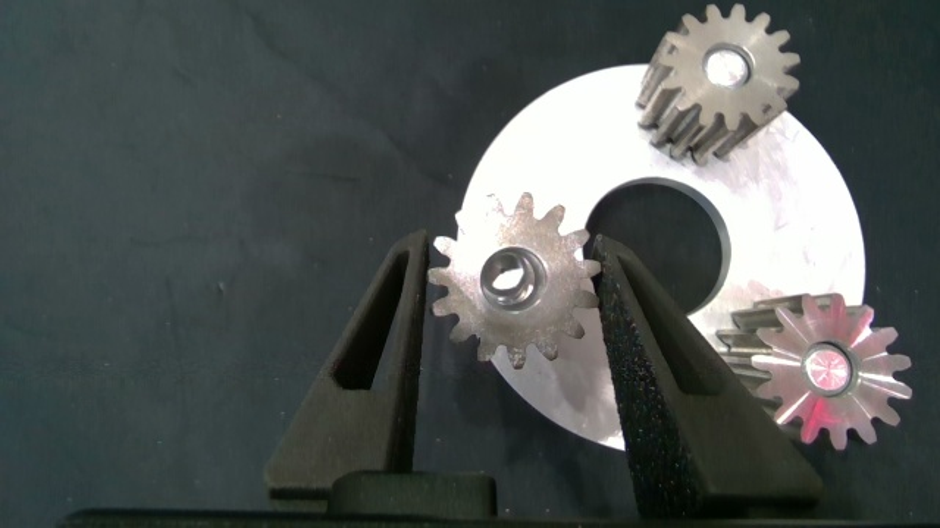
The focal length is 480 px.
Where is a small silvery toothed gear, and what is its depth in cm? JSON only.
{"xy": [526, 298], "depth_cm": 11.4}
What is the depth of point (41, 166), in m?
0.191
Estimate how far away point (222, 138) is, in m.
0.188
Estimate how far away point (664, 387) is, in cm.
7.8
